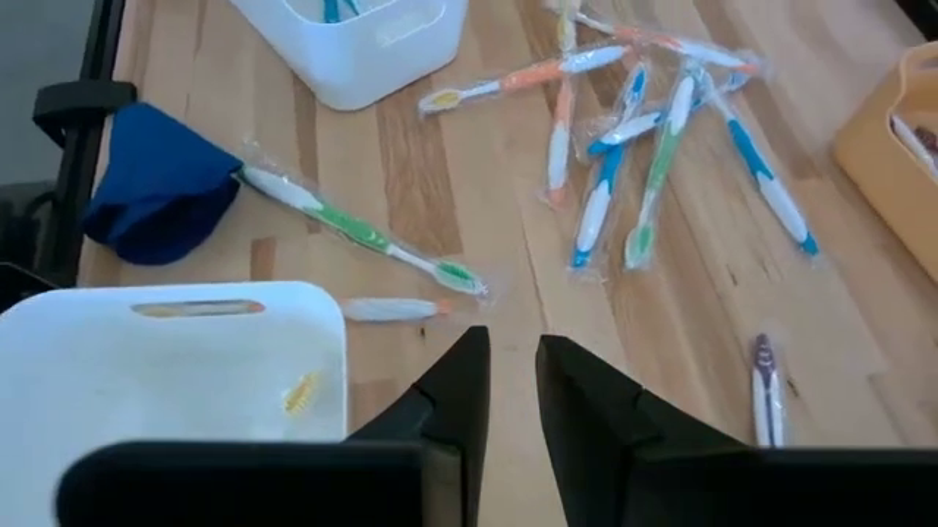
| the orange toothbrush at x=198, y=309 left/right of gripper | Left. |
| forward gap from the gripper tips along the tool axis to the orange toothbrush at x=198, y=309 | 10.6 cm. |
